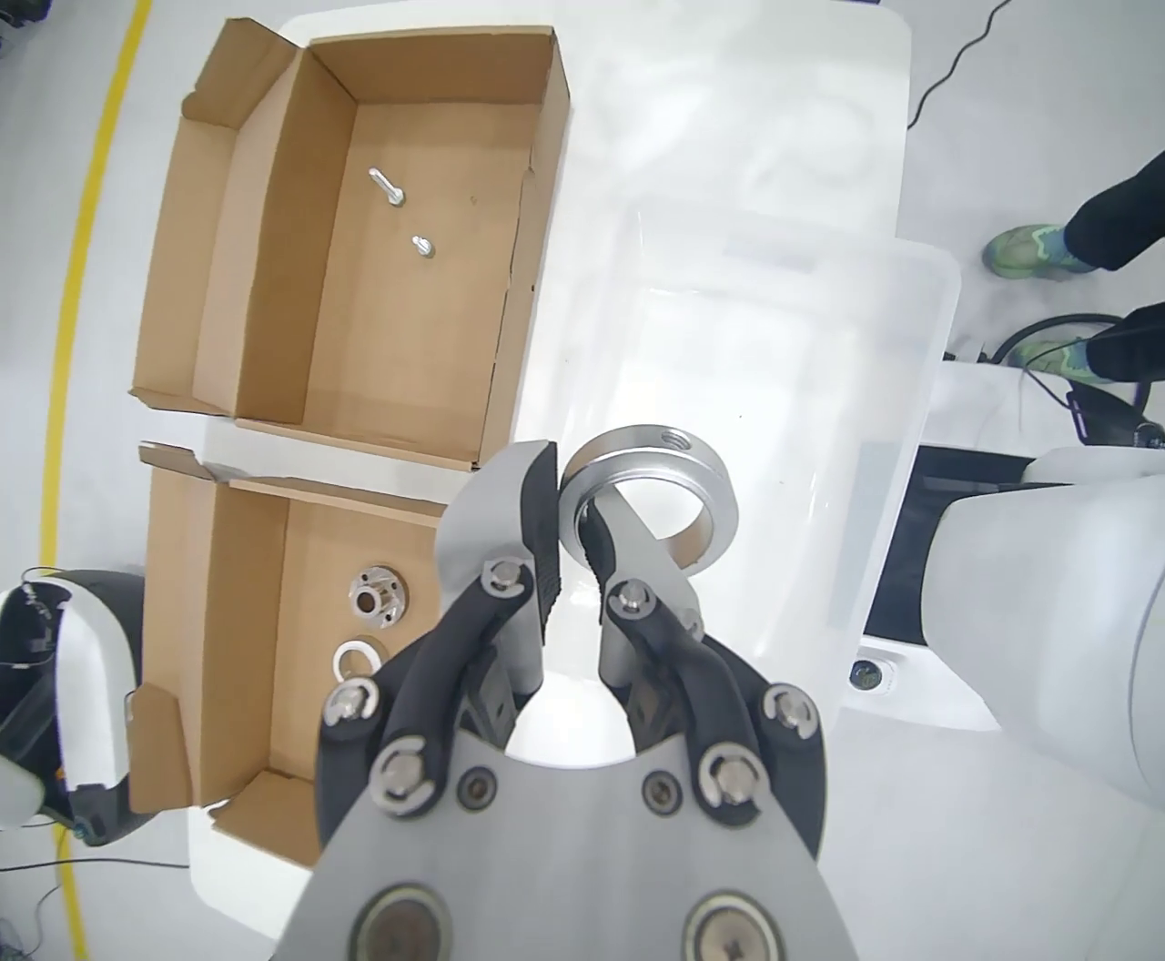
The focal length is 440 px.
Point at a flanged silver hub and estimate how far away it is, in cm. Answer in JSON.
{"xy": [377, 595], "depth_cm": 37.1}
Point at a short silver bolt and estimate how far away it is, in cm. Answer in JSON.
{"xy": [420, 245], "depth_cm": 36.2}
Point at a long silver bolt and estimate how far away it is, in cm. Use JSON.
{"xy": [387, 187], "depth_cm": 35.8}
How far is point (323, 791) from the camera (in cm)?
6.2
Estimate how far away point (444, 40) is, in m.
0.30
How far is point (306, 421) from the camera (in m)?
0.40
